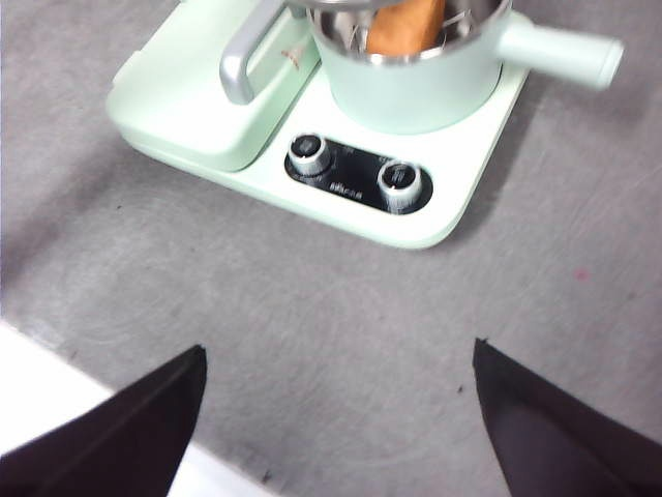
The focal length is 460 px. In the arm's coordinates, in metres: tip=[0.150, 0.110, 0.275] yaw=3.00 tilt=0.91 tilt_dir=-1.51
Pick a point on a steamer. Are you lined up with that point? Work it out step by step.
Steamer: pixel (414, 87)
Where the gripper would land, going straight down: (428, 457)
Gap right in the image ≈ 0.022 m (as if seen from straight overhead; perspective puts the point's pixel left of the landing spot)
Gap up in the image ≈ 0.240 m
Image right, in the arm's axes = (cos(yaw), sin(yaw)) = (cos(3.00), sin(3.00)) = (-0.990, 0.141)
Image up, in the arm's axes = (-sin(yaw), cos(yaw)) = (-0.141, -0.990)
Move = gap right × image right + gap up × image up = 0.022 × (-0.990, 0.141) + 0.240 × (-0.141, -0.990) = (-0.056, -0.234) m
New position = tip + move = (0.150, 0.110) + (-0.056, -0.234) = (0.094, -0.124) m
Distance to move = √((-0.056)² + (-0.234)²) = 0.241 m
Lined up (within 0.02 m)? 0.241 ≥ 0.02, so no
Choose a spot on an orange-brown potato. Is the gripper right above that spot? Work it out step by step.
Orange-brown potato: pixel (405, 27)
Where the gripper would land, going straight down: (428, 457)
Gap right in the image ≈ 0.021 m (as if seen from straight overhead; perspective puts the point's pixel left of the landing spot)
Gap up in the image ≈ 0.287 m
Image right, in the arm's axes = (cos(yaw), sin(yaw)) = (cos(3.00), sin(3.00)) = (-0.990, 0.141)
Image up, in the arm's axes = (-sin(yaw), cos(yaw)) = (-0.141, -0.990)
Move = gap right × image right + gap up × image up = 0.021 × (-0.990, 0.141) + 0.287 × (-0.141, -0.990) = (-0.061, -0.281) m
New position = tip + move = (0.150, 0.110) + (-0.061, -0.281) = (0.089, -0.171) m
Distance to move = √((-0.061)² + (-0.281)²) = 0.288 m
Lined up (within 0.02 m)? 0.288 ≥ 0.02, so no
